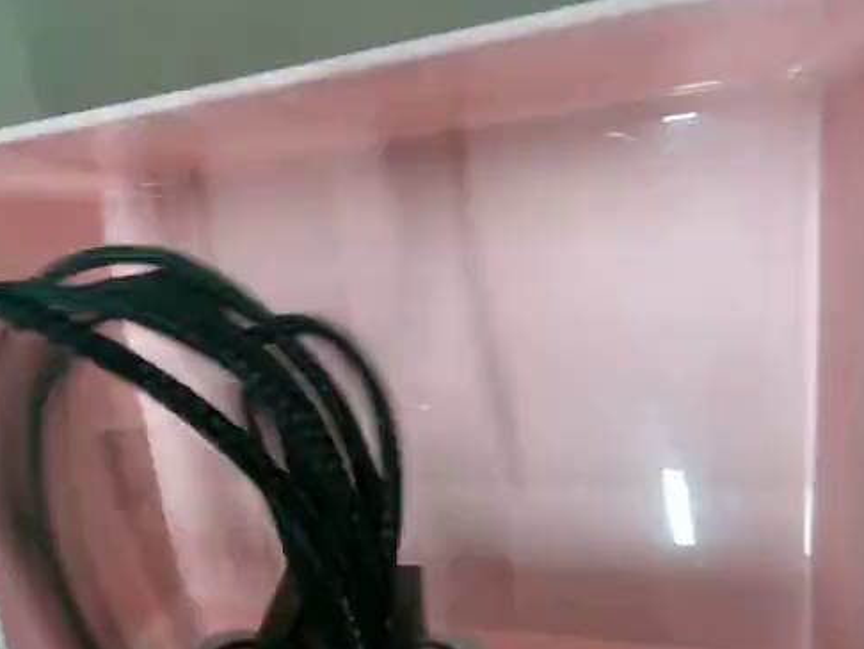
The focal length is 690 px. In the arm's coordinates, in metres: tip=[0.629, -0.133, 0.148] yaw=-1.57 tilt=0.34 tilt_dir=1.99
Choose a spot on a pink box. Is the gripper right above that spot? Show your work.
Pink box: pixel (632, 239)
Going straight down, the gripper lands at: (355, 601)
Offset right in the picture ≈ 0.053 m
Offset up in the picture ≈ 0.073 m
Picture right, in the arm's axes = (cos(yaw), sin(yaw)) = (cos(-1.57), sin(-1.57)) = (0.001, -1.000)
Picture up, in the arm's axes = (-sin(yaw), cos(yaw)) = (1.000, 0.001)
Move = offset right * picture right + offset up * picture up = 0.053 * (0.001, -1.000) + 0.073 * (1.000, 0.001) = (0.073, -0.053) m
Goal = tip + move = (0.629, -0.133) + (0.073, -0.053) = (0.702, -0.186) m
Distance to move = sqrt(0.073^2 + (-0.053)^2) = 0.090 m
Lined up (within 0.02 m)? 0.090 >= 0.02, so no
